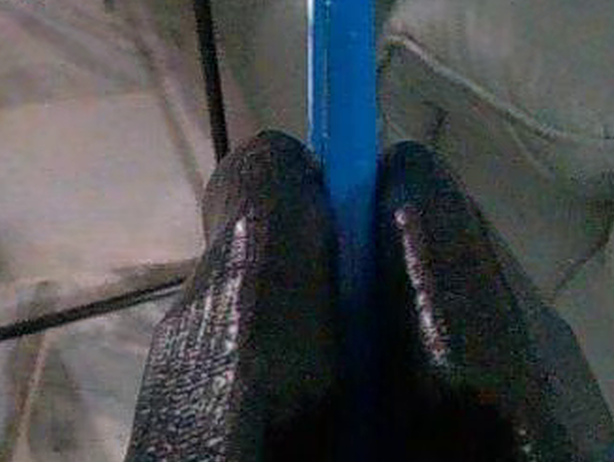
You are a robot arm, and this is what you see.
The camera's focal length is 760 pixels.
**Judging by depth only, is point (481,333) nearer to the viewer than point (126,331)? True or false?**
true

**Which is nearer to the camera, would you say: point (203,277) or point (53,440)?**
point (203,277)

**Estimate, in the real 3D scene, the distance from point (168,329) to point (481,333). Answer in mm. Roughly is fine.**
~27 millimetres

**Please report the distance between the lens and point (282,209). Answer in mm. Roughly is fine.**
~74 millimetres

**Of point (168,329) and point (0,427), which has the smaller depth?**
point (168,329)

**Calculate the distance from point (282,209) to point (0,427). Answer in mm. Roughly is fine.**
~843 millimetres

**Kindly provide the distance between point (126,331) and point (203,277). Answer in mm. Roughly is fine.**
~854 millimetres

